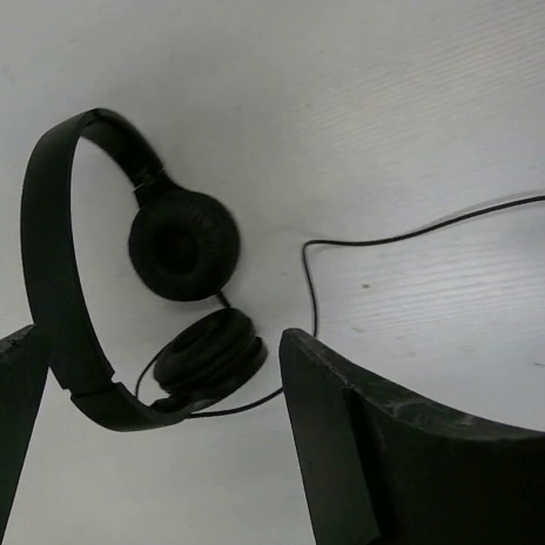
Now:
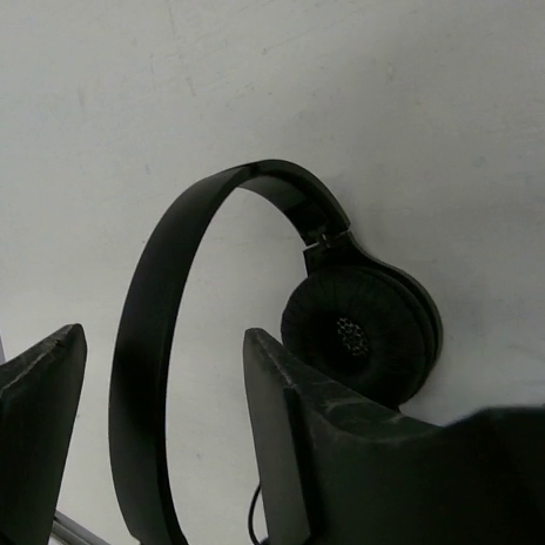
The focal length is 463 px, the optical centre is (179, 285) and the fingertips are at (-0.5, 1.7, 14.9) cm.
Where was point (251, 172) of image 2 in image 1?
[94, 115]
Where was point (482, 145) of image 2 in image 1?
[239, 97]
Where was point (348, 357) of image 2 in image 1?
[179, 260]
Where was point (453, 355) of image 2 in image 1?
[247, 243]
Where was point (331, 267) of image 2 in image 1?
[159, 195]
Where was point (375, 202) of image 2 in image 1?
[177, 147]
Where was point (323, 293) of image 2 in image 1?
[158, 216]
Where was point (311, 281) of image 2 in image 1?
[146, 209]
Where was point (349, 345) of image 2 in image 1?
[182, 251]
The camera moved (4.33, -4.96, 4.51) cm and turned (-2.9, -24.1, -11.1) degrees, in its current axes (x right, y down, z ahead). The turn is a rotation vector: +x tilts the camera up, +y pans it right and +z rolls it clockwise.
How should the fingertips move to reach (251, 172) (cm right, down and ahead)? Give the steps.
Same point in image 1: (94, 115)
Lens distortion: small
With the camera's turn undone = (94, 115) rotated by (2.9, 24.1, 11.1) degrees = (330, 88)
Parallax in y = 88 - 172 = -84 px
Pixels from centre = 88 - 285 = -197 px
Depth = (focal length × move down - pixels from centre × move ahead) / parallax = (463 × (-4.96) - (-197) × 4.51) / (-84) = (-2296.48 - (-888.47)) / (-84) = -1408.01 / (-84) = 16.8 cm
Right of the camera = (x - centre x) × depth / focal length = (251 - 179) × 16.8 / 463 = 2.6 cm
Down from the camera = (y - centre y) × depth / focal length = (172 - 285) × 16.8 / 463 = -4.1 cm
From the fingertips = (right, down, depth) - fingertips = (2.6, -4.1, 16.8) - (-0.5, 1.7, 14.9) = (3.1, -5.8, 1.9) cm
Between the fingers? no
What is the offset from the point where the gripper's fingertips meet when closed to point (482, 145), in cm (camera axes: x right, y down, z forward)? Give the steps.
Same point in image 1: (239, 97)
Lens distortion: small
With the camera's turn undone = (239, 97) rotated by (2.9, 24.1, 11.1) degrees = (515, 71)
Parallax in y = 71 - 145 = -74 px
Pixels from centre = 71 - 285 = -214 px
Depth = (focal length × move down - pixels from centre × move ahead) / parallax = (463 × (-4.96) - (-214) × 4.51) / (-74) = (-2296.48 - (-965.14)) / (-74) = -1331.34 / (-74) = 18.0 cm
Right of the camera ≈ 11.9 cm
Down from the camera ≈ -5.6 cm
From the fingertips = (right, down, depth) - fingertips = (11.9, -5.6, 18.0) - (-0.5, 1.7, 14.9) = (12.4, -7.3, 3.1) cm
Between the fingers? no
